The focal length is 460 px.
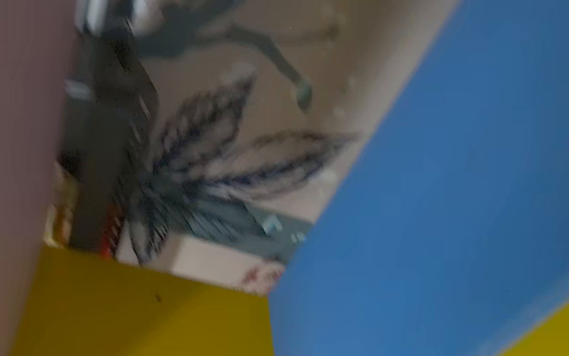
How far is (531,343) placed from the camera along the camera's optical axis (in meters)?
0.385

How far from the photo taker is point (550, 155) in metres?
0.259

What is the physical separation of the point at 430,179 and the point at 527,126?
0.070 meters

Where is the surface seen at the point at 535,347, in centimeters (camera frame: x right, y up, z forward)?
(18.6, -12.3, 38.1)

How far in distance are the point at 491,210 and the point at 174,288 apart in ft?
1.012

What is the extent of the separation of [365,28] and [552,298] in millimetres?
399

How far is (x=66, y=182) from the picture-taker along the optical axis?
0.413 metres

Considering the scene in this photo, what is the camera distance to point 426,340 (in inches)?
11.49

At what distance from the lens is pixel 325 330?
0.394m

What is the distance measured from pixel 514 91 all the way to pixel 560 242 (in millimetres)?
89

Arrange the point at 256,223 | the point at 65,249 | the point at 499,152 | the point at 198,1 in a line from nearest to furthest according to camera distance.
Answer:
the point at 499,152 → the point at 65,249 → the point at 198,1 → the point at 256,223

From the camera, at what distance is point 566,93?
261 mm

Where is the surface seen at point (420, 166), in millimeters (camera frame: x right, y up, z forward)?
(90, 6, 345)

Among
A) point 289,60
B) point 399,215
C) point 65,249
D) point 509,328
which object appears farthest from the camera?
point 289,60

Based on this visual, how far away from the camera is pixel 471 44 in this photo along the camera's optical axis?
1.097 feet

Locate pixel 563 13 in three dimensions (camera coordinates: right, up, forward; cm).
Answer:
(14.0, 7.8, 27.9)

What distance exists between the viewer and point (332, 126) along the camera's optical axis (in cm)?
62.9

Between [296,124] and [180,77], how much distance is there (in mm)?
160

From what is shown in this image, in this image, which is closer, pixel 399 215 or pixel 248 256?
pixel 399 215

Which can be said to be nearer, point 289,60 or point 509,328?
point 509,328

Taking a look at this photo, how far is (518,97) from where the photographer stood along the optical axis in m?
0.287

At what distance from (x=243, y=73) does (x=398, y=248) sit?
313 mm

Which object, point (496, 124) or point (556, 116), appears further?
point (496, 124)
